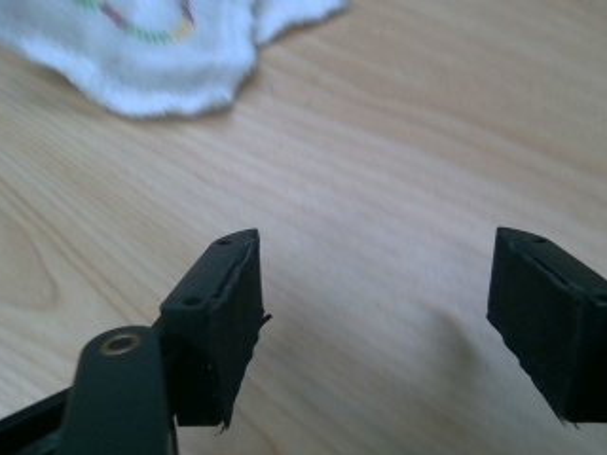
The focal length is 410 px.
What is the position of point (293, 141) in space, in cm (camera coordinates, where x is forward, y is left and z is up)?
(14.9, 0.3, 3.1)

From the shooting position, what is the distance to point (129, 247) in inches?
5.13

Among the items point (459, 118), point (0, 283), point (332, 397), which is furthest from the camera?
point (459, 118)

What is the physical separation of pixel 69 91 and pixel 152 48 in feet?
0.121

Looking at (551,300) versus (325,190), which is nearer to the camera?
(551,300)

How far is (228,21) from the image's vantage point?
16.6cm

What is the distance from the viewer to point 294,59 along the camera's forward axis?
0.170 metres

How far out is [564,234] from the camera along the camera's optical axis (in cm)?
12.5

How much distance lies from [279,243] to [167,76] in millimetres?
82

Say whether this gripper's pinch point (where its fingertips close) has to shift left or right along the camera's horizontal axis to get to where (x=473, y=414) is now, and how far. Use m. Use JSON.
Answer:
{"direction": "right", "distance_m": 0.024}

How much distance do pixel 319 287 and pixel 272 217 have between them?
28 millimetres

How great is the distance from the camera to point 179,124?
155 mm

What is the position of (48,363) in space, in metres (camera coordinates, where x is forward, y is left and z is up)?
(0.114, 0.067, -0.036)

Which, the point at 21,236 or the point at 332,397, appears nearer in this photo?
the point at 332,397

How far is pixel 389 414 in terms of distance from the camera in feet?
0.336

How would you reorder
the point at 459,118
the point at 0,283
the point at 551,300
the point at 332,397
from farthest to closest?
the point at 459,118, the point at 0,283, the point at 332,397, the point at 551,300

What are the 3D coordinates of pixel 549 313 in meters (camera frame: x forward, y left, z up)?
(0.069, -0.043, -0.015)

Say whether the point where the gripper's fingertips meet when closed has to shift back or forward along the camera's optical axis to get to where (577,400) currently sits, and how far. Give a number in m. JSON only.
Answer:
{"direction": "back", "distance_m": 0.046}

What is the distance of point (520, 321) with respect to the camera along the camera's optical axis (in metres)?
0.078

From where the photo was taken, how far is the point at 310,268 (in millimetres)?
124

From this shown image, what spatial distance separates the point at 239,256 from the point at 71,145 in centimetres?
10.3

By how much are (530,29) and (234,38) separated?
0.429 ft

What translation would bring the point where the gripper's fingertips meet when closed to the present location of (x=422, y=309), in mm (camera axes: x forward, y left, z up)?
(4, -15, -17)

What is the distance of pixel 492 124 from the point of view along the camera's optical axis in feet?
0.489

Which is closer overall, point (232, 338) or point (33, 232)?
point (232, 338)

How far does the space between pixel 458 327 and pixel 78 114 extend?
15.1cm

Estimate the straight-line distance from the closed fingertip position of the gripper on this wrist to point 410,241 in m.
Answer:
0.021
